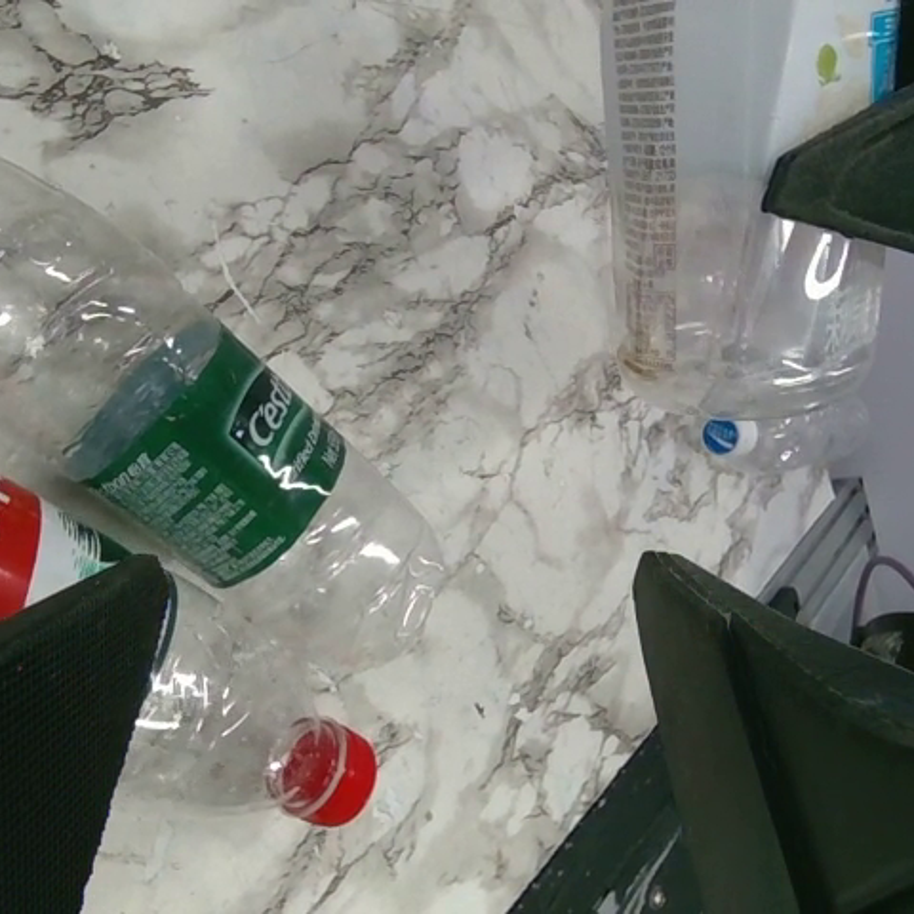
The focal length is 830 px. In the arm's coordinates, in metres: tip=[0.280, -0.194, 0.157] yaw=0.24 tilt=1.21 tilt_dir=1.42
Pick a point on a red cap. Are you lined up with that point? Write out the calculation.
Red cap: at (332, 766)
Where the gripper would land if lowered straight down: (62, 588)
Gap right in the picture: about 0.071 m
Gap up in the picture: about -0.056 m
Picture right, in the arm's axes = (cos(yaw), sin(yaw)) = (cos(0.24), sin(0.24)) = (0.971, 0.238)
Picture up, in the arm's axes = (-sin(yaw), cos(yaw)) = (-0.238, 0.971)
Move = gap right * picture right + gap up * picture up = 0.071 * (0.971, 0.238) + (-0.056) * (-0.238, 0.971) = (0.082, -0.037) m
New position = tip + move = (0.280, -0.194) + (0.082, -0.037) = (0.362, -0.231) m
Distance to move = sqrt(0.082^2 + (-0.037)^2) = 0.090 m
Lined up (within 0.02 m)? 0.090 >= 0.02, so no
